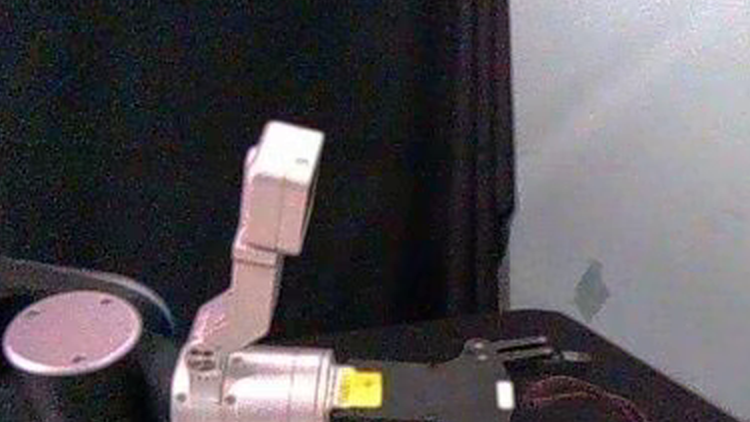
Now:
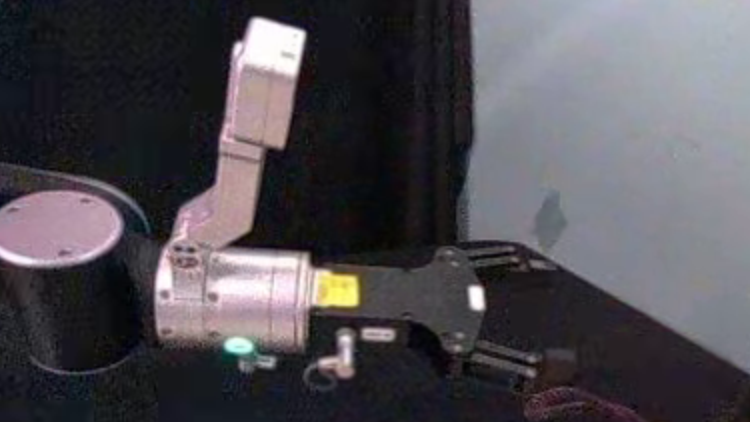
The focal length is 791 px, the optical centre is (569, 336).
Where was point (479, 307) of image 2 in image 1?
[507, 405]
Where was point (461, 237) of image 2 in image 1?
[500, 310]
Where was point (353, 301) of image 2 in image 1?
[375, 400]
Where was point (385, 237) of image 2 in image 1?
[426, 306]
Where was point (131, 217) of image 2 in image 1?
[151, 315]
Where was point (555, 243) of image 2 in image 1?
[596, 313]
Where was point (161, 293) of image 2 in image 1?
[177, 396]
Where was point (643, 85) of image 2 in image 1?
[684, 157]
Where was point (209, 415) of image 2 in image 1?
out of view
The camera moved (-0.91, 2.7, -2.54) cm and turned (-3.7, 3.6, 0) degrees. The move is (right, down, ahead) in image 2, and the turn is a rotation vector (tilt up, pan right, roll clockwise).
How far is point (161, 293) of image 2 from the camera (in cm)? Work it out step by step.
In image 1: (177, 396)
Lens distortion: small
Without the rotation = (177, 396) rotated by (3.7, -3.6, 0) degrees = (114, 346)
Disparity in y = 346 - 293 = 53 px
Pixels from centre = 346 - 336 = 10 px
Depth = (focal length * move down - pixels from centre * move ahead) / disparity = (791 * 2.7 - 10 * (-2.54)) / 53 = (2135.7 - (-25.4)) / 53 = 2161.1 / 53 = 40.8 cm
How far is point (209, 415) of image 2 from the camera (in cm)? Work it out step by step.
In image 1: out of view, so can't triangulate
Depth: about 57.8 cm
